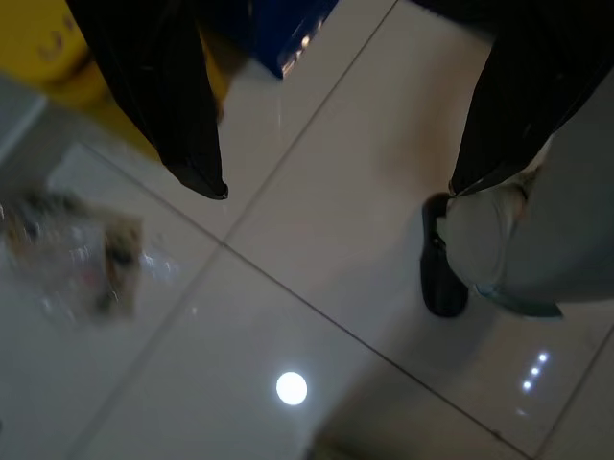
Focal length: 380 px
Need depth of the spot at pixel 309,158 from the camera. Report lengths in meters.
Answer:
0.645
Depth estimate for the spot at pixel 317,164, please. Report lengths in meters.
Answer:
0.642
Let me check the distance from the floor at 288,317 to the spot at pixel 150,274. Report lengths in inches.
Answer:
9.7
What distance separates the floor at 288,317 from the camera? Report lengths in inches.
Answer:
24.1
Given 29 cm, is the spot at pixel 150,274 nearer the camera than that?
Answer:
no
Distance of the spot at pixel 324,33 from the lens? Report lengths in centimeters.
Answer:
67.5
